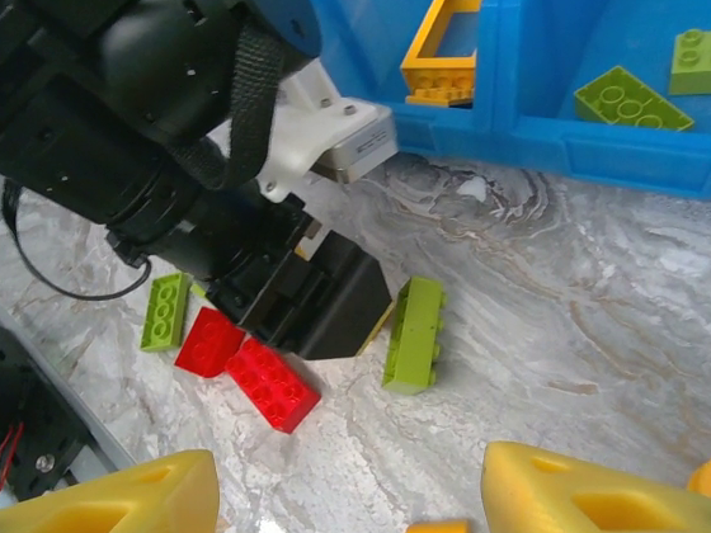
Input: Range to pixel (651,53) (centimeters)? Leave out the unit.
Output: 33.7
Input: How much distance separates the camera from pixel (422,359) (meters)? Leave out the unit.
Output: 0.273
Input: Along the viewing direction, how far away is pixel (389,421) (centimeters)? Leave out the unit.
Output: 29.4
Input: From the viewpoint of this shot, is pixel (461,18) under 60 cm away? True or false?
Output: true
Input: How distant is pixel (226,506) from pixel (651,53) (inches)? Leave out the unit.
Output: 16.1
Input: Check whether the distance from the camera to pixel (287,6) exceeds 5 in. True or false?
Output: true
